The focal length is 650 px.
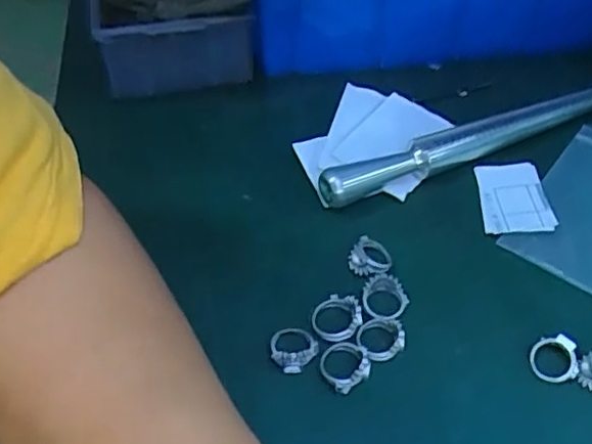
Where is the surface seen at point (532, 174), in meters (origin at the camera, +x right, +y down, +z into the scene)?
(0.137, -0.028, 0.369)

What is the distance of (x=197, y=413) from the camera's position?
0.229 m

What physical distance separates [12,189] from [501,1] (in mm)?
318

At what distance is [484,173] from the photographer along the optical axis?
0.377 metres

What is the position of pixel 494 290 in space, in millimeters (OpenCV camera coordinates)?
(102, 35, 328)

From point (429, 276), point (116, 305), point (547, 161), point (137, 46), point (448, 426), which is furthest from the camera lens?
point (137, 46)

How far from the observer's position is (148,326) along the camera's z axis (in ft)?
0.812

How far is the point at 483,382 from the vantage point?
0.958 ft

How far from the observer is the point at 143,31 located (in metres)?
0.412

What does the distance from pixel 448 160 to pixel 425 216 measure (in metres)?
0.038

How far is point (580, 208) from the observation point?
355 mm

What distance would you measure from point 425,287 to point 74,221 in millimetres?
172

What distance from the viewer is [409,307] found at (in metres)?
0.316

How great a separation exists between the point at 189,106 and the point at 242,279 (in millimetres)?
157

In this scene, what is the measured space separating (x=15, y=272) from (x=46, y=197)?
0.028 m

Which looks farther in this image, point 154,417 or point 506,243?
point 506,243

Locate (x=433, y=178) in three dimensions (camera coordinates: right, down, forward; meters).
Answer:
(0.080, -0.025, 0.374)

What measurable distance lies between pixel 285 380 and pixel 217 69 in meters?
0.241

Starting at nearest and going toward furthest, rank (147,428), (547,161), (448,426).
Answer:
(147,428), (448,426), (547,161)

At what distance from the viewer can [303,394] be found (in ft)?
0.971

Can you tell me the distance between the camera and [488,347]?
30.3cm

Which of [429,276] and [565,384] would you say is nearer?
[565,384]

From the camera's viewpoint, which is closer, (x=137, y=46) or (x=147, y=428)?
(x=147, y=428)
